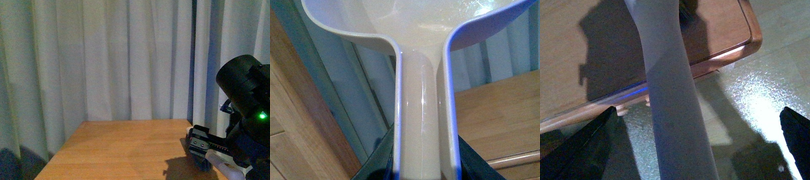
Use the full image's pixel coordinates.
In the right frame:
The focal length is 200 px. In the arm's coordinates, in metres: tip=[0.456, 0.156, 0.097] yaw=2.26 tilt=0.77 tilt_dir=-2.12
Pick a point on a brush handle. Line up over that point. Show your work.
Brush handle: at (666, 77)
Where the gripper would land: (696, 114)
Gap right in the image ≈ -0.014 m
Gap up in the image ≈ 0.018 m
Image right, in the arm's axes = (cos(yaw), sin(yaw)) = (cos(2.26), sin(2.26)) = (-0.636, 0.772)
Image up, in the arm's axes = (-sin(yaw), cos(yaw)) = (-0.772, -0.636)
Move = gap right * image right + gap up * image up = -0.014 * (-0.636, 0.772) + 0.018 * (-0.772, -0.636) = (-0.005, -0.022) m
Target = tip + move = (0.456, 0.156) + (-0.005, -0.022) = (0.451, 0.134) m
Distance to move = sqrt((-0.005)^2 + (-0.022)^2) = 0.023 m
Lined up to begin with (within 0.02 m)? 0.023 >= 0.02, so no
